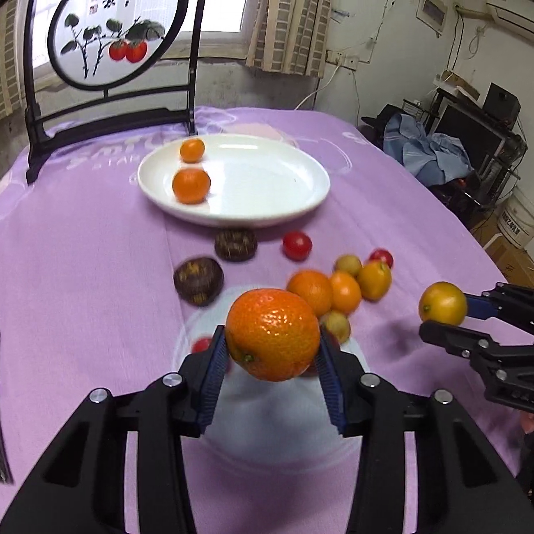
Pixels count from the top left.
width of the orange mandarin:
4 cm
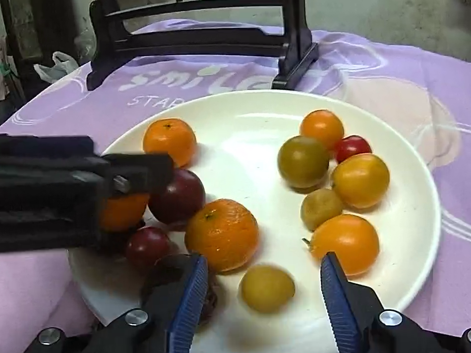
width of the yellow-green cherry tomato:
3 cm
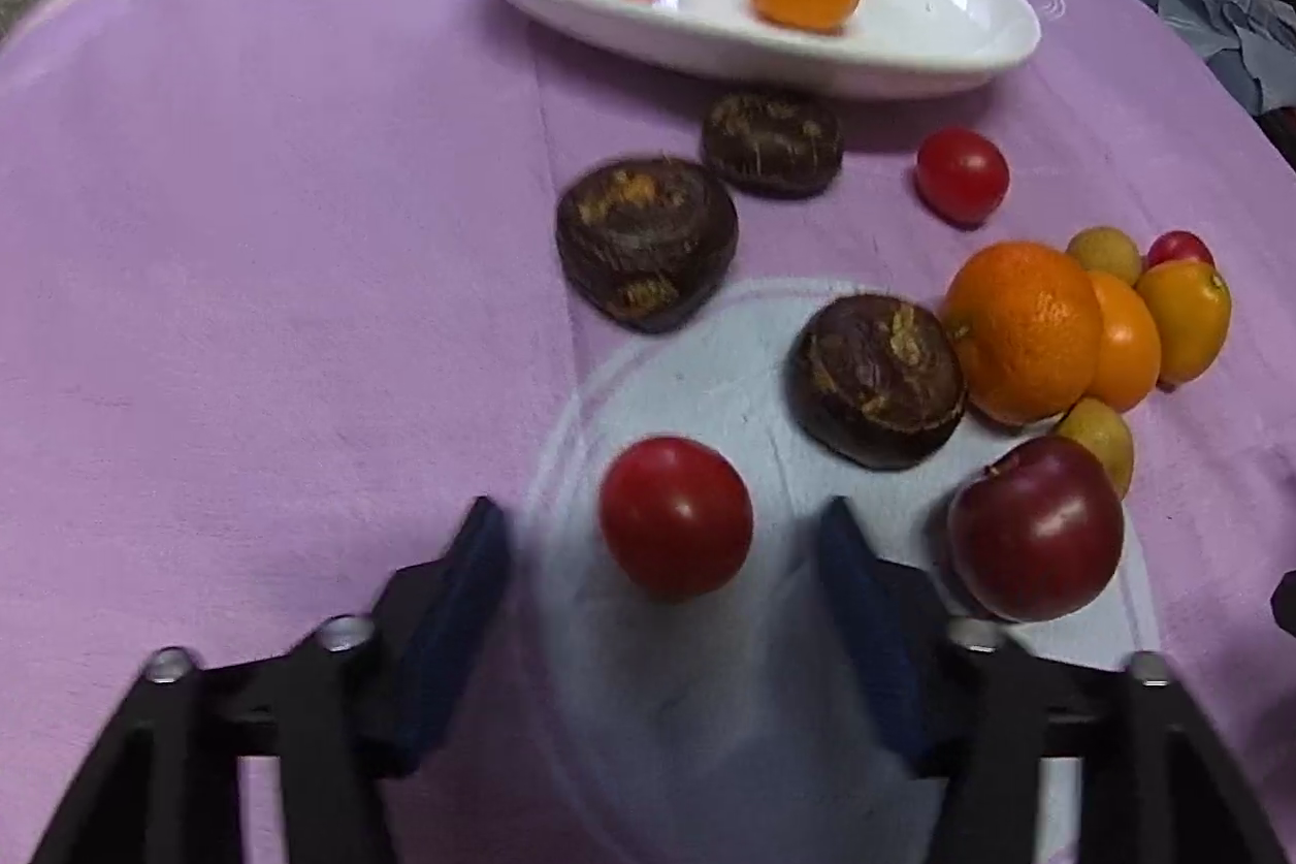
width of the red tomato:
3 cm
